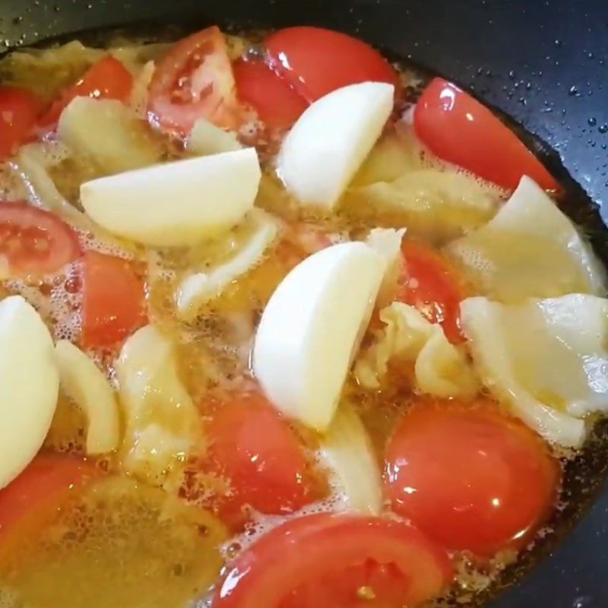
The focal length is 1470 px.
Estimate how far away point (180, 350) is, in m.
0.489
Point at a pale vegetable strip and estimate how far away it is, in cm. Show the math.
Location: (353, 461)
Endpoints: (338, 407), (368, 514)
Size in pixels = √((368 - 338)² + (514 - 407)²) = 111 px
True size ≈ 3.5 cm
Distance from the camera = focal length · true size / size in pixels = 1470 · 3.5 / 111 = 46.4 cm
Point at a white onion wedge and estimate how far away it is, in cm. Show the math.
Location: (315, 330)
Endpoints: (283, 412), (353, 242)
Size in pixels = √((353 - 283)² + (412 - 242)²) = 184 px
True size ≈ 5.8 cm
Distance from the camera = focal length · true size / size in pixels = 1470 · 5.8 / 184 = 46.3 cm
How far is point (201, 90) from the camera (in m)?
0.559
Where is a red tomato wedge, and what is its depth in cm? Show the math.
Location: (470, 477)
Endpoints: (389, 444), (549, 509)
Size in pixels = √((549 - 389)² + (509 - 444)²) = 173 px
True size ≈ 5.4 cm
Distance from the camera = focal length · true size / size in pixels = 1470 · 5.4 / 173 = 45.9 cm
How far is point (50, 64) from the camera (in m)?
0.569
